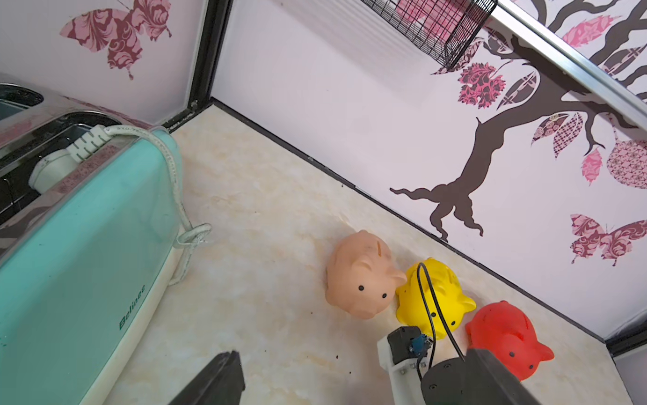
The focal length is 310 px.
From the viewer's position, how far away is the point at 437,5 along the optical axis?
1.578ft

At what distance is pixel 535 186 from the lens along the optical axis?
25.31 inches

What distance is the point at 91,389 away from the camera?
0.28m

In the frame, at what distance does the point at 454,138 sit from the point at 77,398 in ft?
2.12

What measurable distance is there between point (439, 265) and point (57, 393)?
466mm

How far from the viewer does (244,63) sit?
0.65m

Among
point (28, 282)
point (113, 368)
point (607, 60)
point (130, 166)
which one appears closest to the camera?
point (28, 282)

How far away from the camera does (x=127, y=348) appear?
1.047 feet

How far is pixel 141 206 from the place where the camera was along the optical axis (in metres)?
0.28

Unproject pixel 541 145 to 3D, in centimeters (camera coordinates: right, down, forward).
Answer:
(44.2, -10.7, 59.4)

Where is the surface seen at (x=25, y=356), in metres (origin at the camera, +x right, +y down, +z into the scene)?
(-0.171, 0.083, 0.200)

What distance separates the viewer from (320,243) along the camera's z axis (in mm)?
558

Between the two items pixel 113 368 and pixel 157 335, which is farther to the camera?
pixel 157 335

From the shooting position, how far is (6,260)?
0.18 meters

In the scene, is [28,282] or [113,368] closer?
[28,282]

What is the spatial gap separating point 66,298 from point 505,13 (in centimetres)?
61.0

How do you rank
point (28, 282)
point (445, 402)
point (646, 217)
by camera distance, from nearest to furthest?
point (28, 282) < point (445, 402) < point (646, 217)

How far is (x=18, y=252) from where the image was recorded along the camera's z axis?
18.8cm

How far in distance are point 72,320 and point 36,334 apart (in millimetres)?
30

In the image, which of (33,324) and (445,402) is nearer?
(33,324)

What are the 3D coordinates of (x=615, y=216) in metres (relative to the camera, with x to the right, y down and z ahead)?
(0.643, 0.029, 0.635)

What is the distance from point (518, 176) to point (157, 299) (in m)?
0.68

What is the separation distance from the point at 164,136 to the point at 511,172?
0.64 metres
